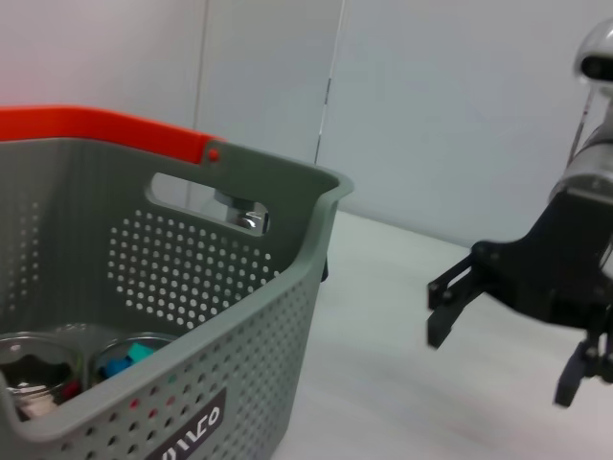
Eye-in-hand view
From the camera's point of view, is the surface at [67, 358] or the surface at [351, 185] farther away?
=> The surface at [67, 358].
Which of the surface at [13, 375] and the surface at [93, 237] is at the greater distance from the camera?
=> The surface at [93, 237].
I'd like to know which is nearer the camera: the surface at [161, 202] or the surface at [357, 16].
=> The surface at [161, 202].
